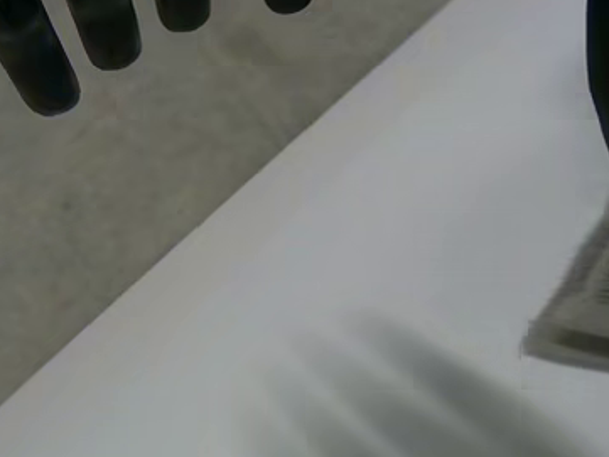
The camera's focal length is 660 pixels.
Point [137, 309] is at a depth of 58.9 centimetres.
Comparing how far point [279, 358] and point [4, 331] are from the camera, the nearer is point [279, 358].
In terms of distance to the camera, between point [447, 412] and point [537, 176] the larger belongs to point [537, 176].
The range from the camera to point [282, 73] is 69.1 centimetres.
Seen from the camera, point [304, 381] lies at a depth of 33.1 centimetres.
